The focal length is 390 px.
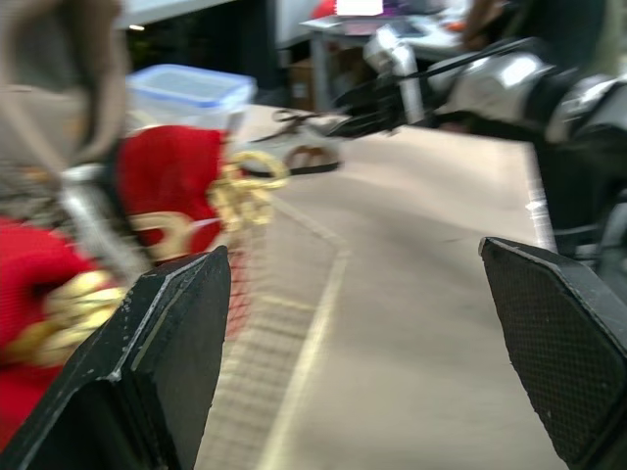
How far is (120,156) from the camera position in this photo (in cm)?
20.7

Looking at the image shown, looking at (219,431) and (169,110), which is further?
(169,110)

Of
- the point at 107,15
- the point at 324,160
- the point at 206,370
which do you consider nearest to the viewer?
the point at 206,370

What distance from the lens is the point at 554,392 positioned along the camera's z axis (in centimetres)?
7.1

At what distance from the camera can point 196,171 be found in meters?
0.207

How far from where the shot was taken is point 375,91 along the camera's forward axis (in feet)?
1.461

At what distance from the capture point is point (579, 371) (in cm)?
6.4

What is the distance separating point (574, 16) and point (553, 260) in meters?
1.005

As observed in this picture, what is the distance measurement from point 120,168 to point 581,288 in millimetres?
211

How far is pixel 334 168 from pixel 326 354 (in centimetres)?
30.4

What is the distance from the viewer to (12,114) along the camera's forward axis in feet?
0.499

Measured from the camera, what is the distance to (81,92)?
197mm

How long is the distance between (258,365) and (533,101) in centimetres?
35.5

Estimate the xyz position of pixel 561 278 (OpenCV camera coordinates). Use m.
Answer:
(0.044, 0.009, 0.070)

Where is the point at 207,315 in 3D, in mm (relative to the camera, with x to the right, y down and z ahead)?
(-23, 18, 80)

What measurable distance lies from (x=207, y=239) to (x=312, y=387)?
160 millimetres

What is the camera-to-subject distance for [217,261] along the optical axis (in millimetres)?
90

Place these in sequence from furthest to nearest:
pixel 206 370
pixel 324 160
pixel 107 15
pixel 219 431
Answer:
1. pixel 324 160
2. pixel 219 431
3. pixel 107 15
4. pixel 206 370

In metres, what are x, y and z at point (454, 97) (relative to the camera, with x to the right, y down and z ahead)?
(0.152, -0.147, 0.430)

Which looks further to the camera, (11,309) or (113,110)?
(113,110)

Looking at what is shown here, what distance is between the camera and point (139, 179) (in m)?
0.206

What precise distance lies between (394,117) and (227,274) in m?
0.393

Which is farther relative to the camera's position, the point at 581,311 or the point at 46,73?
the point at 46,73
